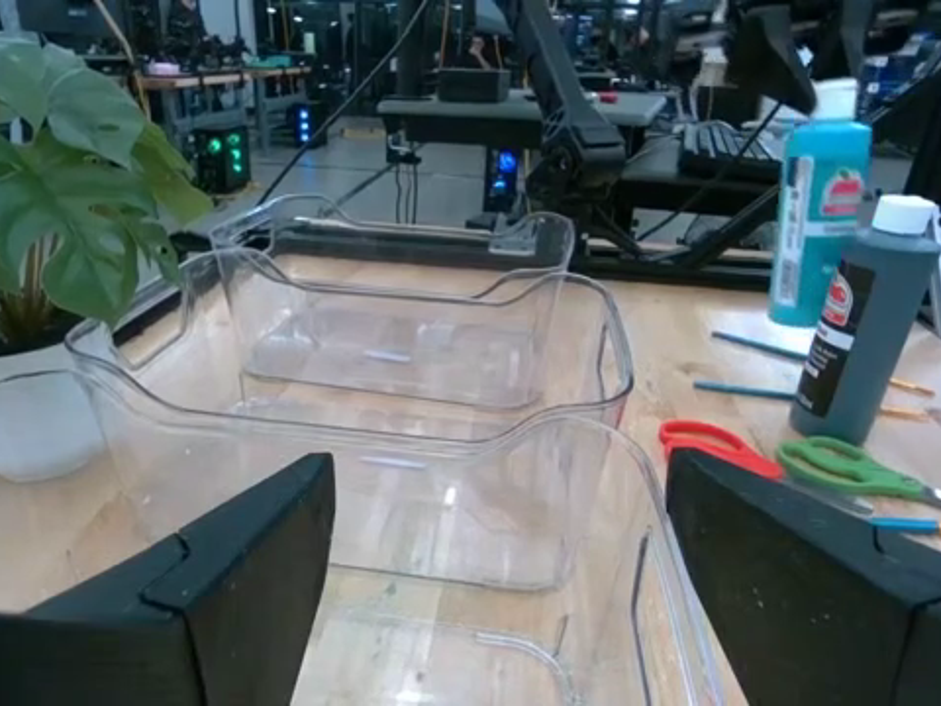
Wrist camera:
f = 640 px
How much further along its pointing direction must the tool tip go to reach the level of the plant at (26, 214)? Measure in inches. 6.5
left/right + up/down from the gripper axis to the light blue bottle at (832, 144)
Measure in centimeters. right by 25.0 and up by 4.7
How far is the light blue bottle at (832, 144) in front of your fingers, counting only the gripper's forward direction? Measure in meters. 0.346
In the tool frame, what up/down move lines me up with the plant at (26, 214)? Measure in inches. up by 0.9
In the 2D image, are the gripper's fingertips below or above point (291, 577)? Above.
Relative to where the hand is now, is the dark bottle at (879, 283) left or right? right
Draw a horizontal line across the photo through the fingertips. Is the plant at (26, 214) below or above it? Above.
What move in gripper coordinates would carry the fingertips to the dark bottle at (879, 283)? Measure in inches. right by 9.9, down by 1.2 and forward by 10.7
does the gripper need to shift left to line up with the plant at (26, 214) Yes.
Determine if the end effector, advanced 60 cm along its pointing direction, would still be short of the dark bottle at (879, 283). No.
